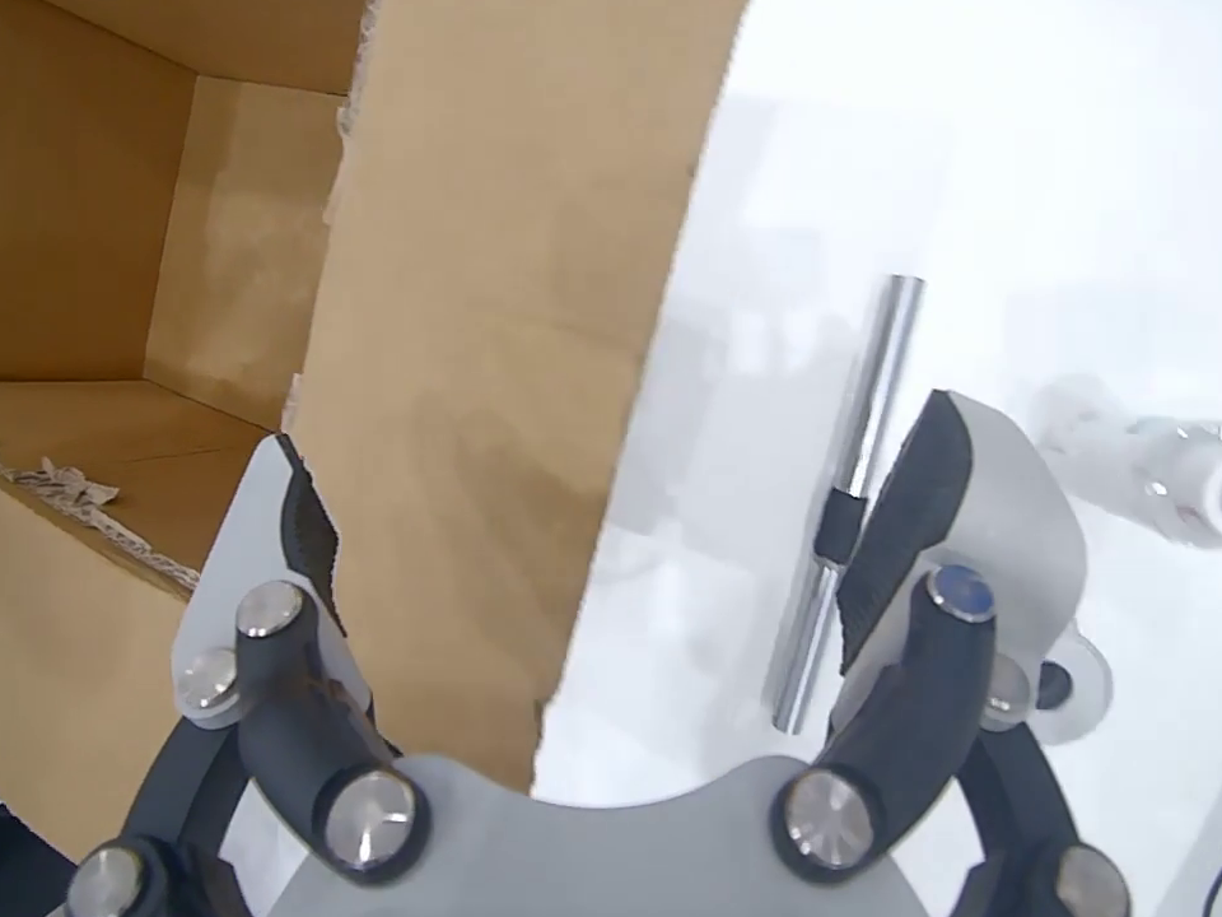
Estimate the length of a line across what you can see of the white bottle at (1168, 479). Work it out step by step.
Real span: about 3.6 cm
Edge pixels: (1152, 529), (1187, 420)
Span in pixels = sqrt((1187 - 1152)^2 + (529 - 420)^2) = 114 px
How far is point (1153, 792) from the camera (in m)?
0.258
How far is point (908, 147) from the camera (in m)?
0.286
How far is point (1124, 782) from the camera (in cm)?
26.2
